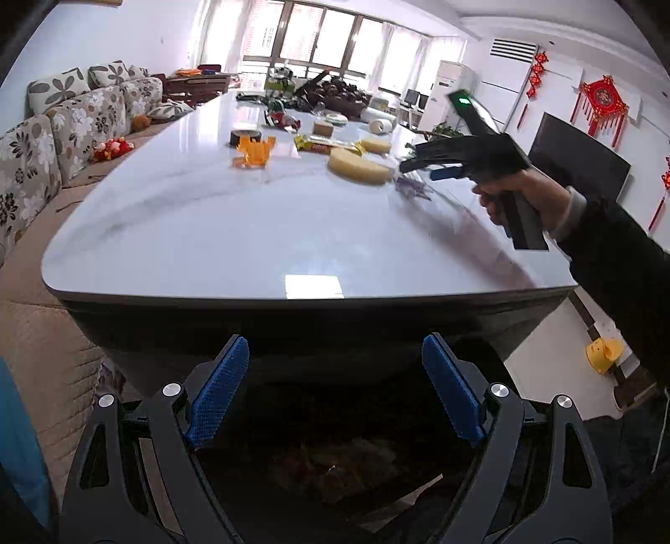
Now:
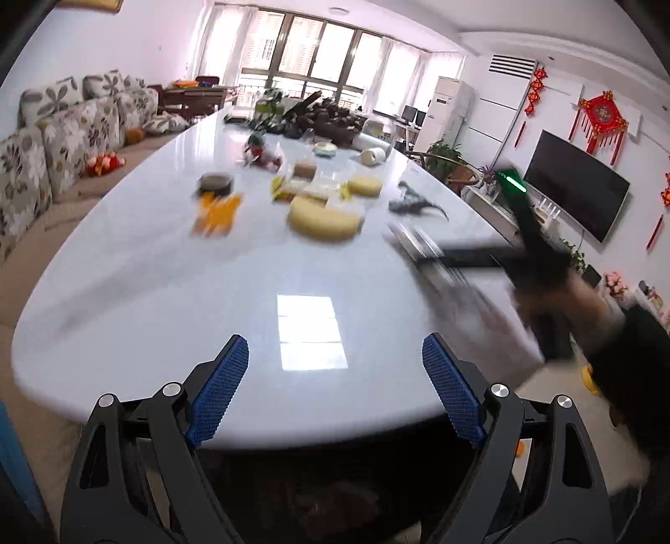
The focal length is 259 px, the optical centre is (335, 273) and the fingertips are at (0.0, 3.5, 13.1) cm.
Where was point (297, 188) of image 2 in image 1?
[319, 142]
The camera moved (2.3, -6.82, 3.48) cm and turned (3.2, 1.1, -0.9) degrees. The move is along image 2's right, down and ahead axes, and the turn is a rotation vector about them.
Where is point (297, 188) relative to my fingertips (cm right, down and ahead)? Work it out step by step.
In image 1: (319, 142)
Lens distortion: too large to triangulate
Depth by eye: about 34.3 cm
Right of the camera: about -5.3 cm
Down from the camera: about -11.7 cm
Offset = (right, down, depth) - fingertips = (-5.3, -11.7, 34.3) - (0.0, 3.5, 13.1) = (-5.3, -15.2, 21.2) cm
Would the fingertips close on that exact spot? no
